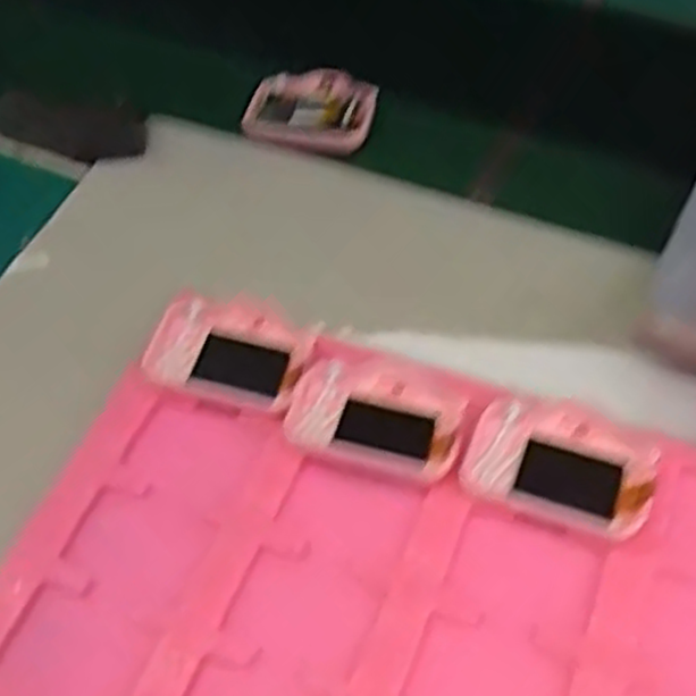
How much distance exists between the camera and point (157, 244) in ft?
1.872

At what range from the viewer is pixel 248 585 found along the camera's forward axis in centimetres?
40.3

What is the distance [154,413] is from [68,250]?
15.0cm

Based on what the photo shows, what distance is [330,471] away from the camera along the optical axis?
16.86 inches

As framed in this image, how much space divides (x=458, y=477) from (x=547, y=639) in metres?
0.082

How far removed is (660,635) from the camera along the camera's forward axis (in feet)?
1.208

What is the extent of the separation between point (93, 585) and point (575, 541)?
8.75 inches

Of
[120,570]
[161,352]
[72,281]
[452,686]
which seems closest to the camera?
[452,686]

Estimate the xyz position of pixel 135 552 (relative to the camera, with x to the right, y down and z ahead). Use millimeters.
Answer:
(-100, 96, 411)

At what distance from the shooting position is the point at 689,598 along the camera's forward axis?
374 millimetres

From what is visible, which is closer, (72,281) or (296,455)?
(296,455)

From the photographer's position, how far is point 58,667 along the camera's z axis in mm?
387

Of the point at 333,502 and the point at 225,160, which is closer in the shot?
the point at 333,502

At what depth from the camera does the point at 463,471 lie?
41.3 centimetres

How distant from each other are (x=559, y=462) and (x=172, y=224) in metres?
0.301

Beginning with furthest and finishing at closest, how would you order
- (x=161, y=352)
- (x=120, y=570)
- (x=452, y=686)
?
(x=161, y=352)
(x=120, y=570)
(x=452, y=686)

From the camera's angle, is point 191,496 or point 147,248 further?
point 147,248

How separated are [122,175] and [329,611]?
325 mm

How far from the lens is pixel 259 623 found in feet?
1.286

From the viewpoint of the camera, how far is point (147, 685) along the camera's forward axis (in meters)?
0.379

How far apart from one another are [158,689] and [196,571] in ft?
0.175

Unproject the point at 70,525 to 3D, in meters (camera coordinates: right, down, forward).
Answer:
(-0.133, 0.085, 0.421)

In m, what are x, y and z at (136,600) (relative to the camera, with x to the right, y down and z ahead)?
(-0.097, 0.116, 0.400)
